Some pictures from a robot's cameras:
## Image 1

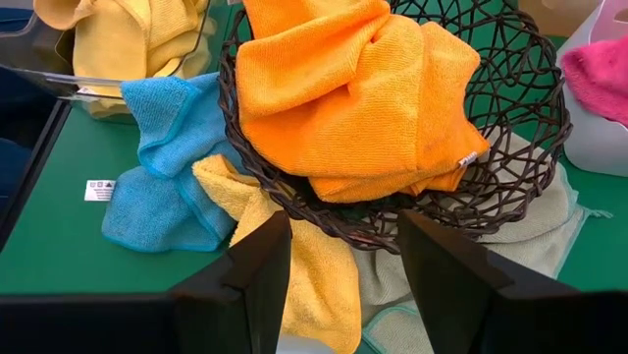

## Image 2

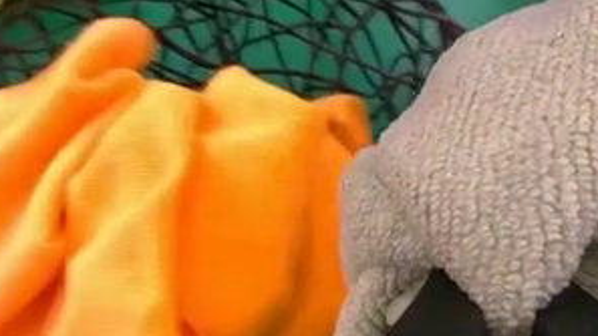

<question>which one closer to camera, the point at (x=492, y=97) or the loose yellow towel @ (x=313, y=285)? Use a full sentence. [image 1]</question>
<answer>Measured from the camera, the closer of the point at (x=492, y=97) and the loose yellow towel @ (x=313, y=285) is the loose yellow towel @ (x=313, y=285).</answer>
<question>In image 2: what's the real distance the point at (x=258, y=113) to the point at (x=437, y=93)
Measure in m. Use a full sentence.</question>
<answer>Measured in 3D, the distance from the point at (x=258, y=113) to the point at (x=437, y=93) is 0.187 m.</answer>
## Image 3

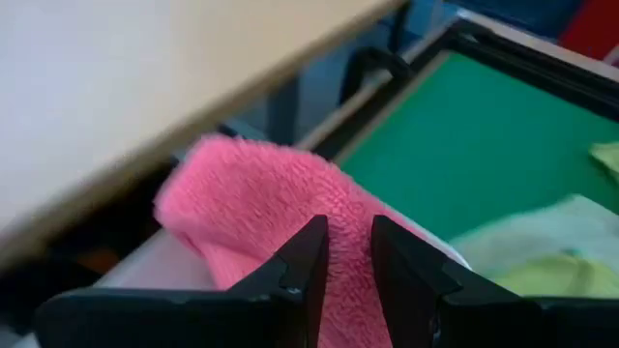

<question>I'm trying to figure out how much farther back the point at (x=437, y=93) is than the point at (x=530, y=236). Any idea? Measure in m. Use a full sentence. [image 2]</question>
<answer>The front-to-back separation from the point at (x=530, y=236) back to the point at (x=437, y=93) is 0.025 m.</answer>
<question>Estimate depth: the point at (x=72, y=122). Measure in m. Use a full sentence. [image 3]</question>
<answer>Along the camera's viewing axis, the point at (x=72, y=122) is 0.279 m out.</answer>
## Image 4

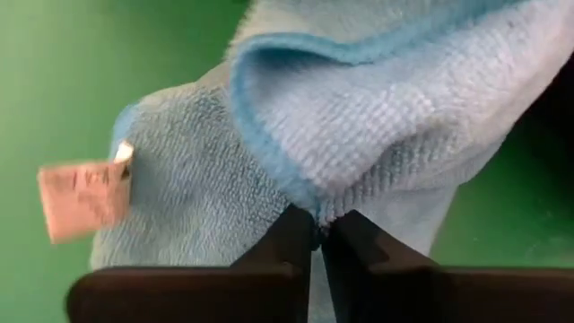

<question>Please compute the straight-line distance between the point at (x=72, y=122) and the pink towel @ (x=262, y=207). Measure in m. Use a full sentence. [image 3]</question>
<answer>Measured in 3D, the distance from the point at (x=72, y=122) to the pink towel @ (x=262, y=207) is 0.265 m.</answer>
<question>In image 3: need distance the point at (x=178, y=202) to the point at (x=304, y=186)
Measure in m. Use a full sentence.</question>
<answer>The vector from the point at (x=178, y=202) to the point at (x=304, y=186) has a length of 0.051 m.</answer>
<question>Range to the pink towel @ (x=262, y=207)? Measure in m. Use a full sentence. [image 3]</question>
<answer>The estimated depth of the pink towel @ (x=262, y=207) from the camera is 0.114 m.</answer>
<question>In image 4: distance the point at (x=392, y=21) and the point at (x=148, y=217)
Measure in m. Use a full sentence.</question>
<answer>From the point at (x=392, y=21) to the point at (x=148, y=217) it is 0.114 m.</answer>
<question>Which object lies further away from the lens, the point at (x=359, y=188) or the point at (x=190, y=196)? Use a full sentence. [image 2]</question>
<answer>Checking the point at (x=359, y=188) against the point at (x=190, y=196), the farther from the camera turns out to be the point at (x=190, y=196).</answer>
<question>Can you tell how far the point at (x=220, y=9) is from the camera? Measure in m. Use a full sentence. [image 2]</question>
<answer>The point at (x=220, y=9) appears at a camera distance of 0.403 m.</answer>
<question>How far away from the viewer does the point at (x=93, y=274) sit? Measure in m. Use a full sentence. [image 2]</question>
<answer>From where the picture was taken, the point at (x=93, y=274) is about 0.272 m away.</answer>
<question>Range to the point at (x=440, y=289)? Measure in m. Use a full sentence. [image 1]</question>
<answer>The camera is separated from the point at (x=440, y=289) by 0.077 m.</answer>
